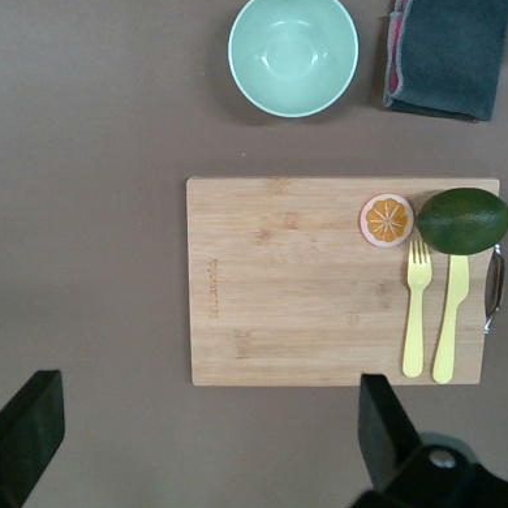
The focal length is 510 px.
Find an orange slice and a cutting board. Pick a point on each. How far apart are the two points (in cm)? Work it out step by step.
Orange slice: pixel (386, 216), depth ≈ 53.0 cm
Cutting board: pixel (296, 304), depth ≈ 55.3 cm
Offset in the image plane ≈ 13.3 cm
Depth offset = 55.3 - 53.0 = 2.3 cm
Total distance = √(offset in the image plane² + depth offset²) = √(13.3² + 2.3²) = 13.5 cm
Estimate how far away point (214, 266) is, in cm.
54.5
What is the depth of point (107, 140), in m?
0.533
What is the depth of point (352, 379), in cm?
57.1
